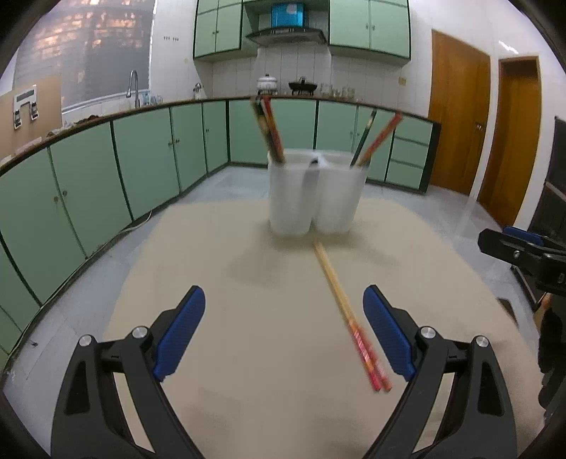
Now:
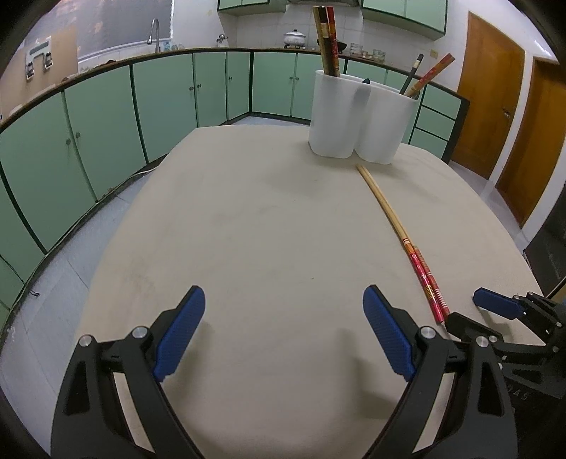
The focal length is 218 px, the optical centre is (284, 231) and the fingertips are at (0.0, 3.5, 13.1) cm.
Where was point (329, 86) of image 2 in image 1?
[278, 174]
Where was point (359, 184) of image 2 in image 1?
[313, 265]
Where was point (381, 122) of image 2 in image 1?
[334, 197]
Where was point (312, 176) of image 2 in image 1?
[269, 263]
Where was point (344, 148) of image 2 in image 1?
[301, 225]
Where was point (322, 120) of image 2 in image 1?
[277, 204]
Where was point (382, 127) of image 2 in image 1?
[336, 201]
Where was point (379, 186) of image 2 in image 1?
[332, 265]
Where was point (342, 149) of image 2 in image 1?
[299, 226]
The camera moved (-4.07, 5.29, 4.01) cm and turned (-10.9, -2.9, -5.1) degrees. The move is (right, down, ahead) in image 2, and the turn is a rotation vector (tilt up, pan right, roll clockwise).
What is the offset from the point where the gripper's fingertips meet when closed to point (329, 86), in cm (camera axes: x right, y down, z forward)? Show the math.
Same point in image 1: (278, 174)
Lens distortion: too large to triangulate
Depth ~ 22.2 cm
Right of the camera ~ 5.6 cm
Down from the camera ~ -18.1 cm
Offset = (right, down, depth) - fingertips = (5.6, -18.1, 22.2) - (0.0, 3.5, 13.1) = (5.6, -21.6, 9.1) cm
Between the fingers? no
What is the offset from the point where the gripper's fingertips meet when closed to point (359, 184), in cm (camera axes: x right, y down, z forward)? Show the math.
Same point in image 1: (313, 265)
Lens distortion: too large to triangulate
Depth ~ 25.5 cm
Right of the camera ~ 9.3 cm
Down from the camera ~ -5.9 cm
Offset = (right, down, depth) - fingertips = (9.3, -5.9, 25.5) - (0.0, 3.5, 13.1) = (9.3, -9.4, 12.4) cm
Between the fingers? no
